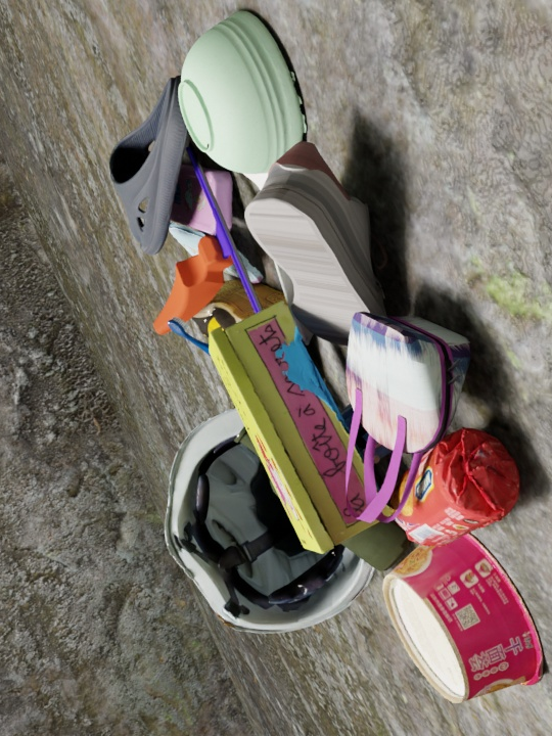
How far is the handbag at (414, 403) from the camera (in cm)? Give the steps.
Endpoints: (409, 318), (385, 522)
Physical size ≈ 16.8 cm
Size in pixels = √((409 - 385)² + (522 - 318)²) = 205 px
Focal length ≈ 940 px
Distance from the camera = focal length · physical size / size in pixels = 940 · 16.8 / 205 = 77.0 cm
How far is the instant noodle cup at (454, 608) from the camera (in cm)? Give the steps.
Endpoints: (419, 546), (492, 692)
Physical size ≈ 16.0 cm
Size in pixels = √((492 - 419)² + (692 - 546)²) = 163 px
Distance from the camera = focal length · physical size / size in pixels = 940 · 16.0 / 163 = 92.3 cm
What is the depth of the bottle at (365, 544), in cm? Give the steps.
Endpoints: (251, 493), (413, 545)
Physical size ≈ 17.7 cm
Size in pixels = √((413 - 251)² + (545 - 493)²) = 170 px
Distance from the camera = focal length · physical size / size in pixels = 940 · 17.7 / 170 = 97.9 cm
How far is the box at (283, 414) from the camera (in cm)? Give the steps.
Endpoints: (246, 318), (353, 546)
Physical size ≈ 23.5 cm
Size in pixels = √((353 - 246)² + (546 - 318)²) = 252 px
Distance from the camera = focal length · physical size / size in pixels = 940 · 23.5 / 252 = 87.7 cm
